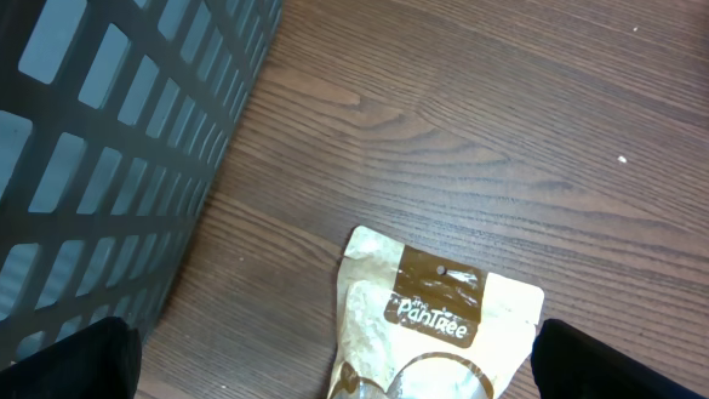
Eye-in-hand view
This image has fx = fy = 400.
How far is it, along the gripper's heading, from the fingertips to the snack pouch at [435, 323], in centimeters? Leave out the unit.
15.9

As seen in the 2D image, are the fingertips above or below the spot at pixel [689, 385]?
above

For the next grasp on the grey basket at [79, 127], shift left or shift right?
left

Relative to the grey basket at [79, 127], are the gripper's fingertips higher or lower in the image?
lower

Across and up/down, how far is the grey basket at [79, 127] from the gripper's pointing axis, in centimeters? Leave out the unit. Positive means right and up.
-7.7, +3.9

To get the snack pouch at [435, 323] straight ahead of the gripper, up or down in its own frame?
down

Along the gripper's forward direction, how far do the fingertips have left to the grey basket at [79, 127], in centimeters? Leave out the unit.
5.2

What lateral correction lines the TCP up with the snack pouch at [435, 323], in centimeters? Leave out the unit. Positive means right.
+8.7

